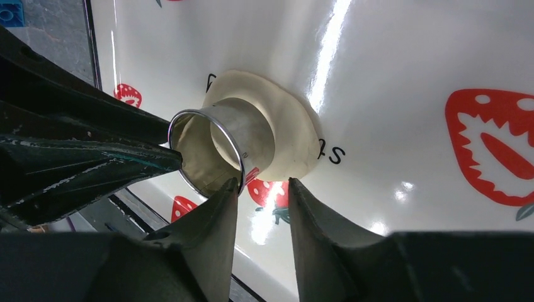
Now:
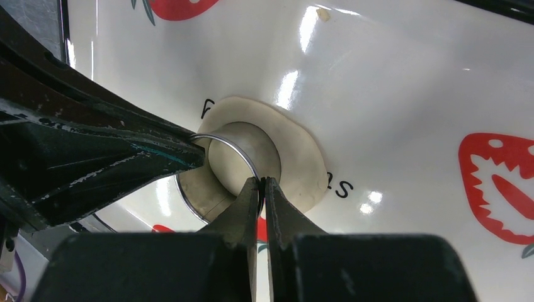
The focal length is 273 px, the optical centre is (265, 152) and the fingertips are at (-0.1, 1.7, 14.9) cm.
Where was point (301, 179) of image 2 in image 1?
[294, 146]
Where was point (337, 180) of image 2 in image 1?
[329, 146]
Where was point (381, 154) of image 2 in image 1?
[371, 118]
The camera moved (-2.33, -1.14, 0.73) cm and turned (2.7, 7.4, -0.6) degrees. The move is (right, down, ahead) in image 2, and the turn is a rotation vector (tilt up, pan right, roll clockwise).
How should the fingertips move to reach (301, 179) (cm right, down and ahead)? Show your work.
In image 1: (294, 146)
Lens distortion: small
Without the rotation = (294, 146) rotated by (-2.7, -7.4, 0.6) degrees = (259, 159)
Disparity in x = 259 - 301 = -42 px
Pixels from centre = 259 - 265 = -6 px
Depth = (focal length * move right - pixels from centre * move ahead) / disparity = (273 * (-2.33) - (-6) * 0.73) / (-42) = (-636.09 - (-4.38)) / (-42) = -631.71 / (-42) = 15.0 cm
Right of the camera = (x - centre x) * depth / focal length = (301 - 265) * 15.0 / 273 = 2.0 cm
Down from the camera = (y - centre y) * depth / focal length = (179 - 152) * 15.0 / 273 = 1.5 cm
Offset = (right, down, depth) - fingertips = (2.0, 1.5, 15.0) - (-0.1, 1.7, 14.9) = (2.1, -0.2, 0.1) cm
Between the fingers? maybe
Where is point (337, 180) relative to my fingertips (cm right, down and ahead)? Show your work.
In image 1: (329, 146)
Lens distortion: small
Without the rotation = (329, 146) rotated by (-2.7, -7.4, 0.6) degrees = (293, 159)
Disparity in x = 293 - 337 = -44 px
Pixels from centre = 293 - 265 = 28 px
Depth = (focal length * move right - pixels from centre * move ahead) / disparity = (273 * (-2.33) - 28 * 0.73) / (-44) = (-636.09 - 20.44) / (-44) = -656.53 / (-44) = 14.9 cm
Right of the camera = (x - centre x) * depth / focal length = (337 - 265) * 14.9 / 273 = 3.9 cm
Down from the camera = (y - centre y) * depth / focal length = (180 - 152) * 14.9 / 273 = 1.5 cm
Offset = (right, down, depth) - fingertips = (3.9, 1.5, 14.9) - (-0.1, 1.7, 14.9) = (4.0, -0.2, 0.0) cm
Between the fingers? maybe
